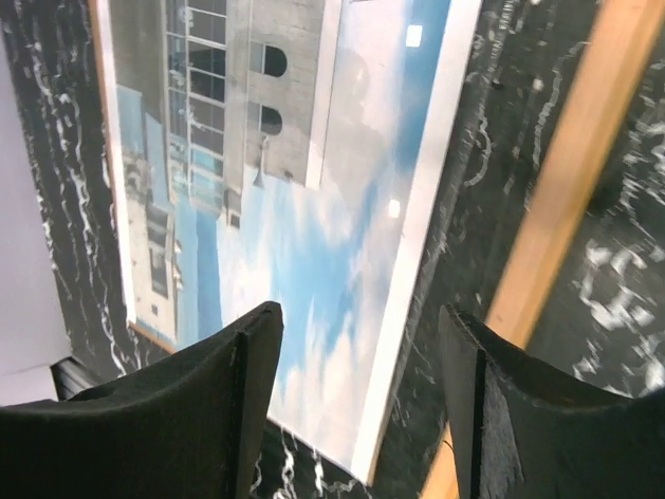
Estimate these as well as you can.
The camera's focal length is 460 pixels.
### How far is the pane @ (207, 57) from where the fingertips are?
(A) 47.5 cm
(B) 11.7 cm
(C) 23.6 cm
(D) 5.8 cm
(C) 23.6 cm

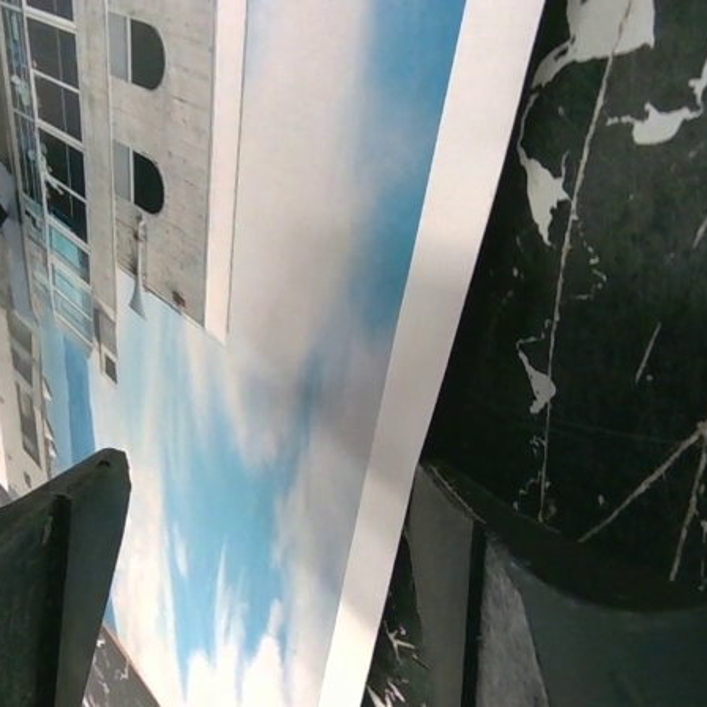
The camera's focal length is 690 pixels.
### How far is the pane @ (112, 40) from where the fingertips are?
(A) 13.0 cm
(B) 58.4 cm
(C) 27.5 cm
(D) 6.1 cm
(A) 13.0 cm

